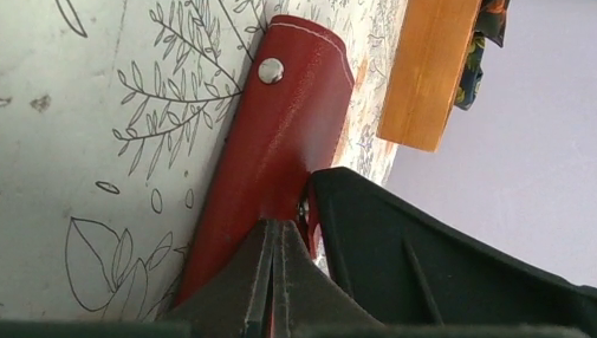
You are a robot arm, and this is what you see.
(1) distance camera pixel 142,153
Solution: 9.8 cm
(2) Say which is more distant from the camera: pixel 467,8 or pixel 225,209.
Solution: pixel 467,8
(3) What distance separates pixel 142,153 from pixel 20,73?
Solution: 3.5 cm
